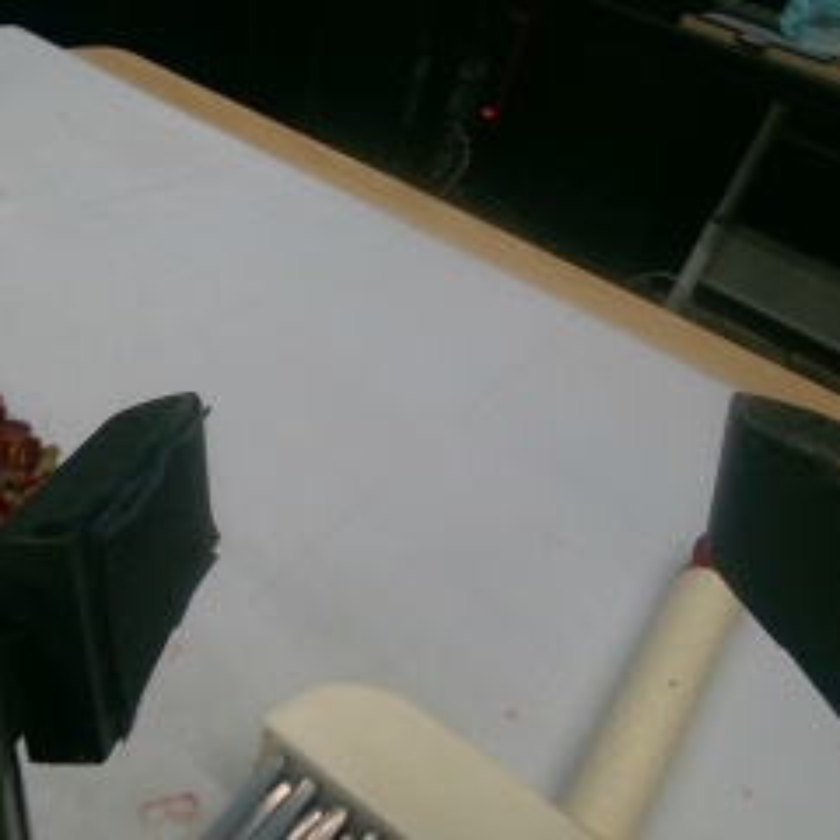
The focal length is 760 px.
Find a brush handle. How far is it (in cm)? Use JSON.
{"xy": [610, 796], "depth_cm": 21.3}
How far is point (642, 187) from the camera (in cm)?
167.7
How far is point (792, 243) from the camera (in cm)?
149.7
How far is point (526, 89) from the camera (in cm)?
180.5
